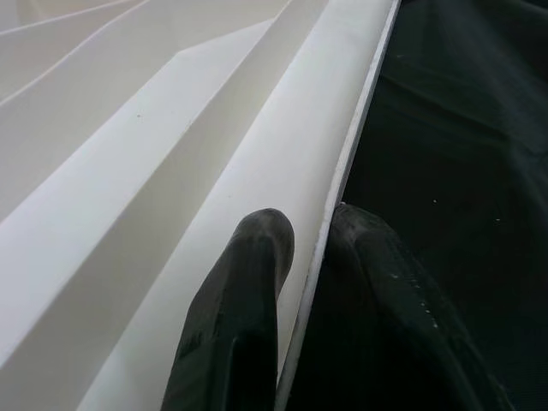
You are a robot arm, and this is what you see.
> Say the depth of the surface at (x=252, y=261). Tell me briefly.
Roughly 6.9 centimetres.
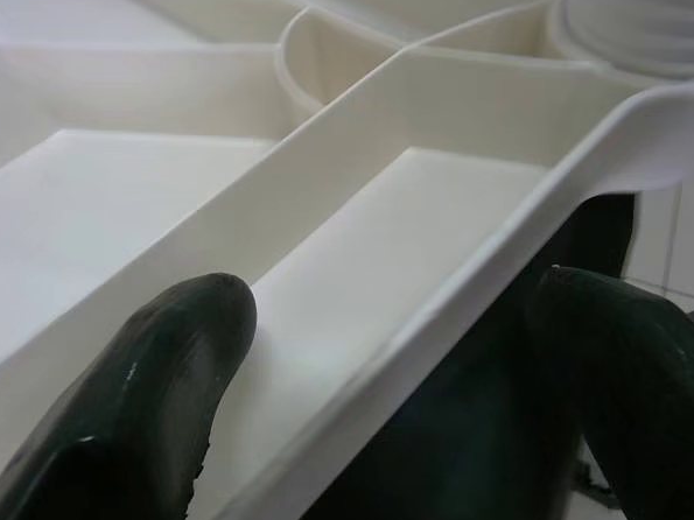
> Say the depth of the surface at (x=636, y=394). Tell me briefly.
Roughly 6.6 centimetres.
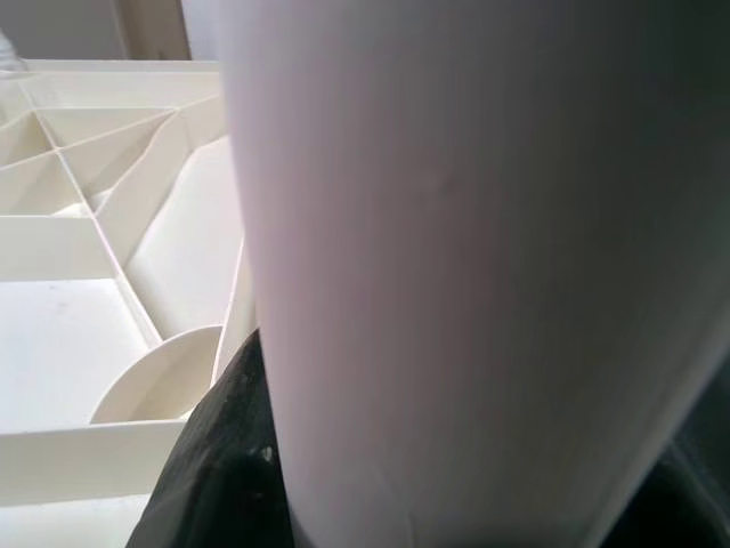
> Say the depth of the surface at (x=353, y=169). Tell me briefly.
Roughly 4.8 centimetres.
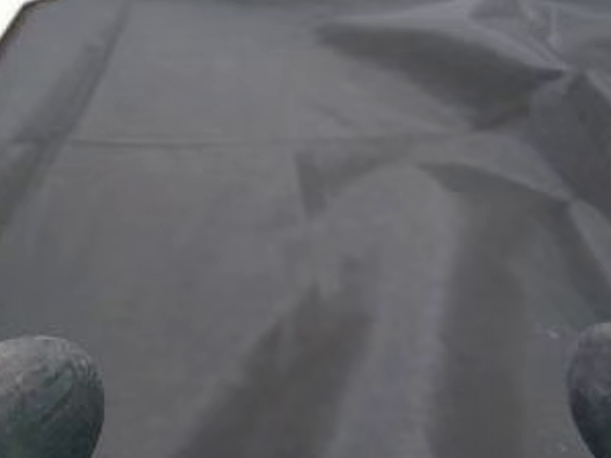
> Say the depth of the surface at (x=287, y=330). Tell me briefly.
Roughly 24.4 centimetres.
